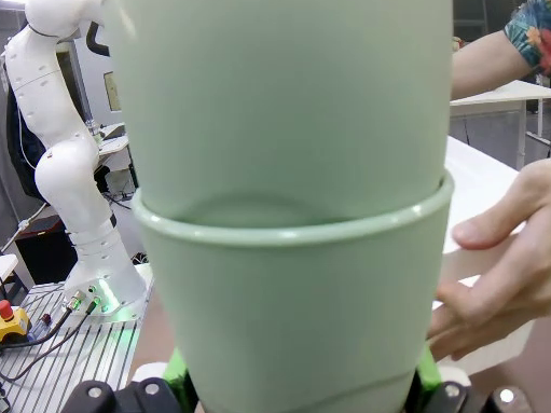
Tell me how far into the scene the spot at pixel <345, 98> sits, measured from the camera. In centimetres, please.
5.6cm

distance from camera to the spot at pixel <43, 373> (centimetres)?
66.2cm

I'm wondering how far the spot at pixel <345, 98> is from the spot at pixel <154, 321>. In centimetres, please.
58.7cm

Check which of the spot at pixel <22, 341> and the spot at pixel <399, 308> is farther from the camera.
The spot at pixel <22, 341>

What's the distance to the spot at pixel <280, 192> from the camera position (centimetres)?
6.1cm

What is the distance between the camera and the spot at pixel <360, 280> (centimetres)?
6.5cm

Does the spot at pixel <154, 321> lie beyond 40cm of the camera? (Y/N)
Y

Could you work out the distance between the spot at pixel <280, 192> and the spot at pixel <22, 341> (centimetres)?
96.5cm

